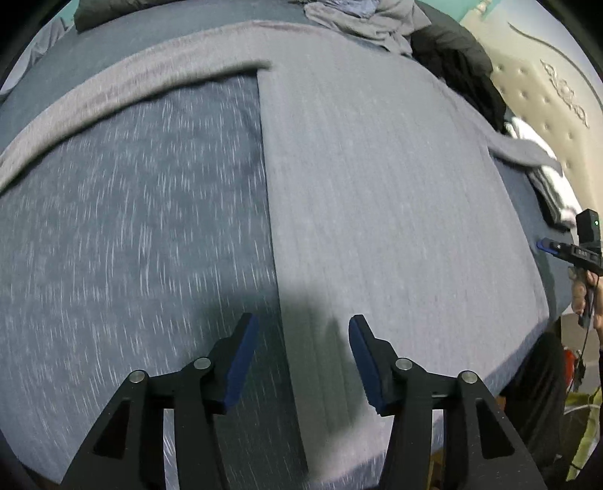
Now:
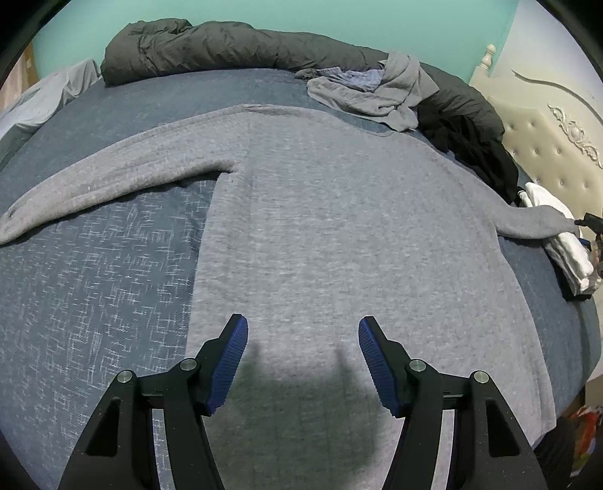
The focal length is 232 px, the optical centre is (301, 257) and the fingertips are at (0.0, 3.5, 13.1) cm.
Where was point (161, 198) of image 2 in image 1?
[198, 93]
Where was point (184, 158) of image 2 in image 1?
[214, 59]
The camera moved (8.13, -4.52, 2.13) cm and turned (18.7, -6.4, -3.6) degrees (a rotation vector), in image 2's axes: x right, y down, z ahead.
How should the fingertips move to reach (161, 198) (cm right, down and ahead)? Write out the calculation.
Match in image 1: (198, 93)
Lens distortion: noticeable, but triangulation still works here
Without the rotation = (198, 93) rotated by (-18.7, 6.4, 3.6) degrees = (247, 188)
Disparity in x = 247 - 161 = 86 px
Pixels from centre = 247 - 301 = -54 px
Depth = (focal length × move right - pixels from centre × move ahead) / disparity = (232 × 8.13 - (-54) × 2.13) / 86 = (1886.16 - (-115.02)) / 86 = 2001.18 / 86 = 23.3 cm
Right of the camera ≈ -16.6 cm
Down from the camera ≈ -6.9 cm
From the fingertips = (right, down, depth) - fingertips = (-16.6, -6.9, 23.3) - (0.0, 3.5, 13.1) = (-16.6, -10.4, 10.2) cm
Between the fingers? no
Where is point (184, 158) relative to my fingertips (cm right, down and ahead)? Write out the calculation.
Match in image 1: (214, 59)
Lens distortion: noticeable, but triangulation still works here
Without the rotation = (214, 59) rotated by (-18.7, 6.4, 3.6) degrees = (263, 165)
Disparity in x = 263 - 184 = 79 px
Pixels from centre = 263 - 301 = -38 px
Depth = (focal length × move right - pixels from centre × move ahead) / disparity = (232 × 8.13 - (-38) × 2.13) / 79 = (1886.16 - (-80.94)) / 79 = 1967.1 / 79 = 24.9 cm
Right of the camera ≈ -14.9 cm
Down from the camera ≈ -12.6 cm
From the fingertips = (right, down, depth) - fingertips = (-14.9, -12.6, 24.9) - (0.0, 3.5, 13.1) = (-14.9, -16.1, 11.8) cm
Between the fingers? no
